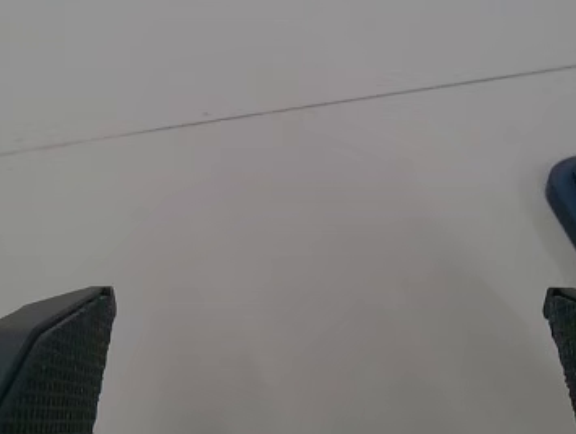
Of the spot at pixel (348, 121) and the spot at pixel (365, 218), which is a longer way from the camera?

spot at pixel (348, 121)

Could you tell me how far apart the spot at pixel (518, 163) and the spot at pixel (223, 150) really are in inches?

4.2

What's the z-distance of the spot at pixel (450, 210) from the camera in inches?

8.3

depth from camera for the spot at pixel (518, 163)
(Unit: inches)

8.9

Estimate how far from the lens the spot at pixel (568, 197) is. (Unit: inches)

8.0

